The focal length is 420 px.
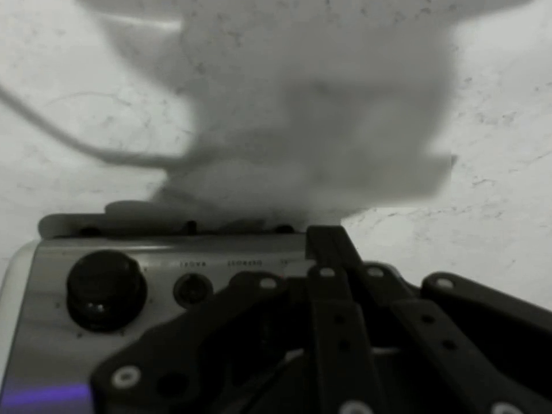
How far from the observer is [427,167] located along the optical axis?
0.203m

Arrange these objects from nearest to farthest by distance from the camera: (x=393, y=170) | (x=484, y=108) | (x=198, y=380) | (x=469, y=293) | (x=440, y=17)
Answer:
(x=198, y=380) → (x=469, y=293) → (x=440, y=17) → (x=484, y=108) → (x=393, y=170)

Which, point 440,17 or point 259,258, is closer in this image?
point 440,17

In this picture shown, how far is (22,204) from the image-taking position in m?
0.180

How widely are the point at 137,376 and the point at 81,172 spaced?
0.112 metres

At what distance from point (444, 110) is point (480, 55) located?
0.99 inches

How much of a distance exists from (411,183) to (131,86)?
0.449 feet

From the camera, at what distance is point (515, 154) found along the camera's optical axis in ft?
0.671

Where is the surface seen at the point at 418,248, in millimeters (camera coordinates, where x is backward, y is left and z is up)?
(-265, -87, -26)

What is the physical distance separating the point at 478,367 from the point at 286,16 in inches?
4.25

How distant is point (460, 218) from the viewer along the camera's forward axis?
244mm

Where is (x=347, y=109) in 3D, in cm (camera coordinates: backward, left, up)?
(-16.6, -2.7, 3.8)

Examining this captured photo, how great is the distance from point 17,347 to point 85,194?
66 mm

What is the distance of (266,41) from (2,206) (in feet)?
0.445

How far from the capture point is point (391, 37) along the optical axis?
14.3 centimetres

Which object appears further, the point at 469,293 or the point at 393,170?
the point at 393,170

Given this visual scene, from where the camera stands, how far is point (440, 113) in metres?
0.176

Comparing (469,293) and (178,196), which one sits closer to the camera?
(469,293)

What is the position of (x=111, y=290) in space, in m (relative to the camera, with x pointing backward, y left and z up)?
(-0.153, 0.061, -0.031)

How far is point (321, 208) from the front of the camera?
8.50 inches

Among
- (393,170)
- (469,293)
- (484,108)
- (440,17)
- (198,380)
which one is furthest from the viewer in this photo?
(393,170)

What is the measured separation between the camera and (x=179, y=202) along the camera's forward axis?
195mm

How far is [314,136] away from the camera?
174 millimetres
